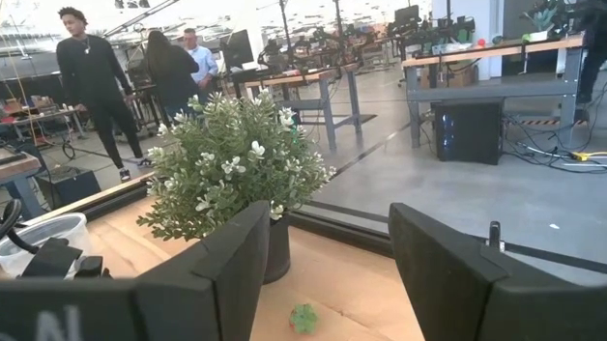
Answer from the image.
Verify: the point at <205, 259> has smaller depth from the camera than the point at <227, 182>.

yes

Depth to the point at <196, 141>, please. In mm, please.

304

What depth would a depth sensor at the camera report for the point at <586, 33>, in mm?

2305

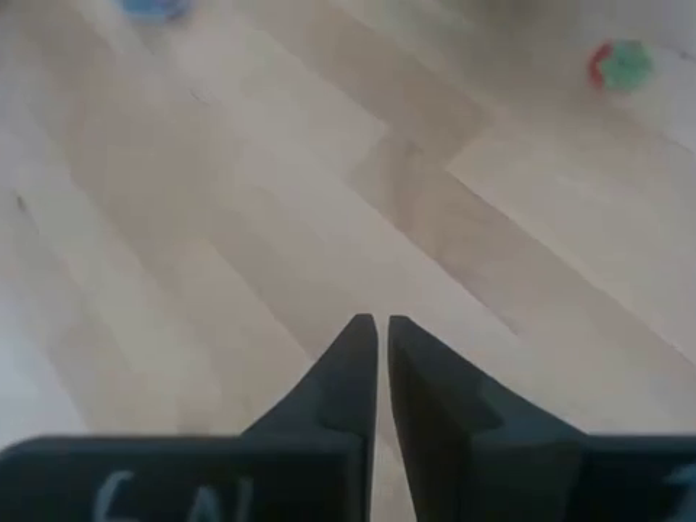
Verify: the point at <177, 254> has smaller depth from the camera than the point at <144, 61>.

yes

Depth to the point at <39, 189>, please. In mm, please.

396

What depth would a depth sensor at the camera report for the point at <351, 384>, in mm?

70

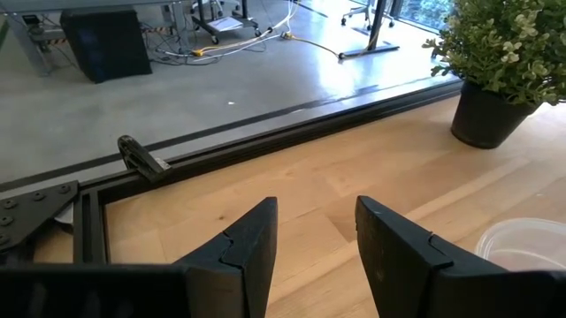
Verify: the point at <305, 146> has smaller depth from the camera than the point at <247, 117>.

yes

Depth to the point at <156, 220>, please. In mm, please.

269

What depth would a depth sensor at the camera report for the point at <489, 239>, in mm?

167

